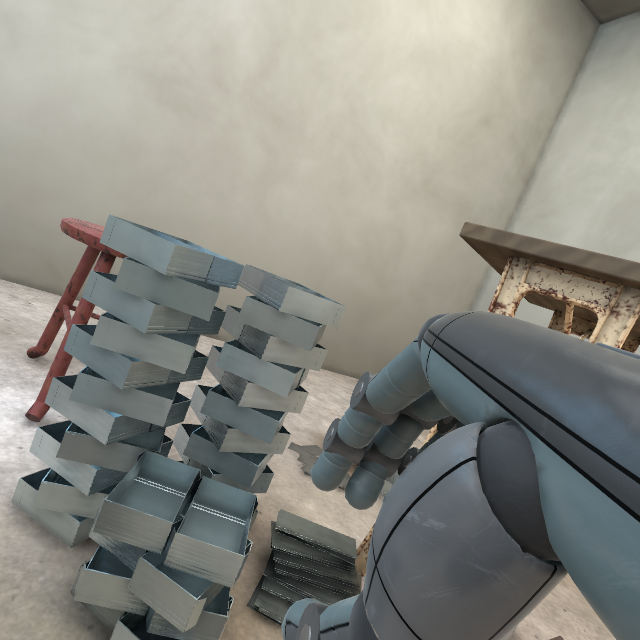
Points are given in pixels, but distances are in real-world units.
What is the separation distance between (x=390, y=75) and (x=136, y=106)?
1.291 metres

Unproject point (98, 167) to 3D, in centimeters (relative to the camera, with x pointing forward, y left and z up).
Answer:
(176.9, 94.7, 65.2)

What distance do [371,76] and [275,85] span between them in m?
0.534

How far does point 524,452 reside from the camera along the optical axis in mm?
77

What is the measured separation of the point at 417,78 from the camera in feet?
7.414

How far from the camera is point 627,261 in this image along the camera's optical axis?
2.042 feet

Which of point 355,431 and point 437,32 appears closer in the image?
point 355,431

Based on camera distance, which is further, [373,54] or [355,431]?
[373,54]

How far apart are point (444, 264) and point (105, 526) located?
250.5 cm

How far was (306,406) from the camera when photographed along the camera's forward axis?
1724mm

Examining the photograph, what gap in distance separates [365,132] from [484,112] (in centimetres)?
83.6

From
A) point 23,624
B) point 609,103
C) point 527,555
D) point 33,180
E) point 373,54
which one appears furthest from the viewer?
point 609,103

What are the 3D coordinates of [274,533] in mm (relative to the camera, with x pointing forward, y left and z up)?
(763, 84, -394)

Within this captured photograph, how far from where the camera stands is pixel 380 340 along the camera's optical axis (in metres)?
2.641

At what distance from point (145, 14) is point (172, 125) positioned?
16.39 inches

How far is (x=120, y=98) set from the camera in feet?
5.691

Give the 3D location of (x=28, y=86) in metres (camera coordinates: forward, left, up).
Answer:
(1.604, 1.130, 0.905)

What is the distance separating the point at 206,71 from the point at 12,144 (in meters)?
0.845

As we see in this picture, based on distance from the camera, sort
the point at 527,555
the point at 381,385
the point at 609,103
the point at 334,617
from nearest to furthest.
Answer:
the point at 527,555
the point at 334,617
the point at 381,385
the point at 609,103

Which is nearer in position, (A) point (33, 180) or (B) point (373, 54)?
(A) point (33, 180)

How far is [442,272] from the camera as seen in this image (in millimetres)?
2699

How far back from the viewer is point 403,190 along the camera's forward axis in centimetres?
241.3

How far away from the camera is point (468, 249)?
273.7 centimetres
